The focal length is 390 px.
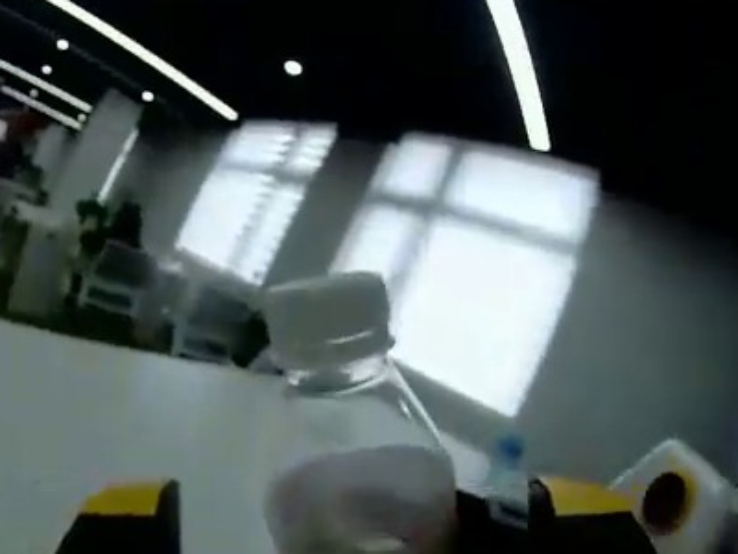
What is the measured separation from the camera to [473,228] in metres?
2.719

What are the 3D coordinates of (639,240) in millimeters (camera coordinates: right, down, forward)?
(1747, -280, 2095)

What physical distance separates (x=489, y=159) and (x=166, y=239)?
12.666 feet

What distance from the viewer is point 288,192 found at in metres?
3.685

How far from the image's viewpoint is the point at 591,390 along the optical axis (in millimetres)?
1993

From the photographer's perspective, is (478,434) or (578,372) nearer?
(578,372)

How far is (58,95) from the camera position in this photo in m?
3.811

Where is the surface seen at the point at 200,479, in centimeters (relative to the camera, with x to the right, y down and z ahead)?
(-29.9, 35.2, 57.9)

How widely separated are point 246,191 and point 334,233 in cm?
139.6

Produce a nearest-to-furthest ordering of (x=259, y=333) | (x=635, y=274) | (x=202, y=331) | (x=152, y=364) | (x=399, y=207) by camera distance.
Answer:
(x=152, y=364)
(x=635, y=274)
(x=202, y=331)
(x=259, y=333)
(x=399, y=207)

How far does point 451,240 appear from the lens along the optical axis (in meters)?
2.772

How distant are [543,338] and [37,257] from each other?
11.694ft

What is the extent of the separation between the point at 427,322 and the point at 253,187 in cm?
243.8

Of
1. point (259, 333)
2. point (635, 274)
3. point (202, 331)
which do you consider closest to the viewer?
point (635, 274)

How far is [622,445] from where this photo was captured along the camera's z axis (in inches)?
69.89

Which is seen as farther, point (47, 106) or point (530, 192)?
point (47, 106)

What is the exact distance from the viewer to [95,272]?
214.6 cm

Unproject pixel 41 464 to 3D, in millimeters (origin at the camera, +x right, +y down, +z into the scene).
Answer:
(-469, 253, 363)

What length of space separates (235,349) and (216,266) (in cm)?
152.9

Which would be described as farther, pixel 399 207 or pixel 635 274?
pixel 399 207

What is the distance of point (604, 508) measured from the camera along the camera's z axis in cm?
7.7

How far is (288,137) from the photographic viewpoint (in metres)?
3.998

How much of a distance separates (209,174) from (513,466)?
14.894 ft
